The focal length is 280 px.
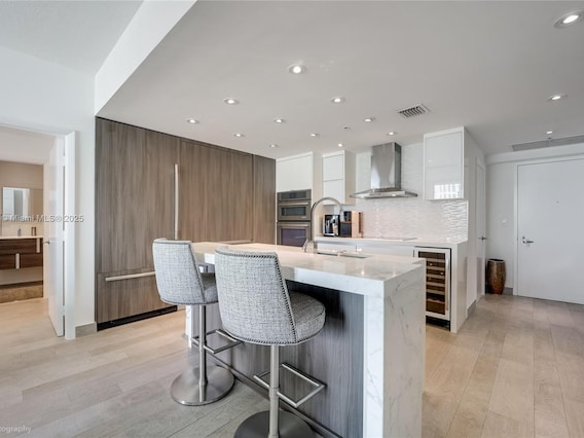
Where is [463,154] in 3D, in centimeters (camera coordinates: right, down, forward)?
(198, -75, 332)

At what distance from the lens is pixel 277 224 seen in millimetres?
5020

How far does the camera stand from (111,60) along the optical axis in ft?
8.01

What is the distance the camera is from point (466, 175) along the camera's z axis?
3.41 metres

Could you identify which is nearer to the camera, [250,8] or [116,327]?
[250,8]

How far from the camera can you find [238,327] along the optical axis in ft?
4.33

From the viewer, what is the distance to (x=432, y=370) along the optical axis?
2309 millimetres

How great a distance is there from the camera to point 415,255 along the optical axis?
3399 mm

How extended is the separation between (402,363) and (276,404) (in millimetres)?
674

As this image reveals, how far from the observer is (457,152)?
3.35m

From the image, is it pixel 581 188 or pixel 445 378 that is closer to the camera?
pixel 445 378

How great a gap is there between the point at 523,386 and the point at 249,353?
2035 millimetres

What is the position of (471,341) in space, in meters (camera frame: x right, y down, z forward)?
(1.80, 1.24, 2.87)

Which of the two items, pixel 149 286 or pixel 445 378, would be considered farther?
pixel 149 286

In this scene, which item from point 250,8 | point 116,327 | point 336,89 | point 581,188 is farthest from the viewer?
point 581,188

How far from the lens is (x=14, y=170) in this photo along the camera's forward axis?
4747 mm

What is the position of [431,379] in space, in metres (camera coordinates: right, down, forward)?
(1.06, 1.23, 2.17)

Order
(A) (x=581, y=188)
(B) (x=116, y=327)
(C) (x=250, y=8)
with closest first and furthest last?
1. (C) (x=250, y=8)
2. (B) (x=116, y=327)
3. (A) (x=581, y=188)

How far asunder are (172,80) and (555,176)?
545 centimetres

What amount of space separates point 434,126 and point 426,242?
1343 millimetres

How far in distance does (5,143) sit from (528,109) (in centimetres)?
626

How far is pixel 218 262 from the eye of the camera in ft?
4.49

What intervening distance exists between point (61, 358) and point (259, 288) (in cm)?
238
